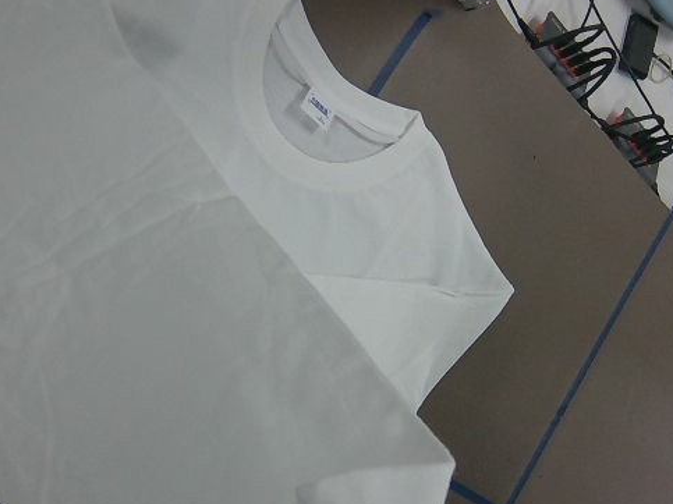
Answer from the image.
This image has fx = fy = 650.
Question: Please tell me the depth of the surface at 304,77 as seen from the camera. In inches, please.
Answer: 21 in

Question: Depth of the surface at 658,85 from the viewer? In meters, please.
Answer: 0.88 m

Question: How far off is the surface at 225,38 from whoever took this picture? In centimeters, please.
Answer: 50 cm

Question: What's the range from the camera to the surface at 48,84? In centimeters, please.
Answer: 44 cm

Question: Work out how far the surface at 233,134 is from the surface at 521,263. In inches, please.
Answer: 13 in

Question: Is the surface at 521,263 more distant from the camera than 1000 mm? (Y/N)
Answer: N

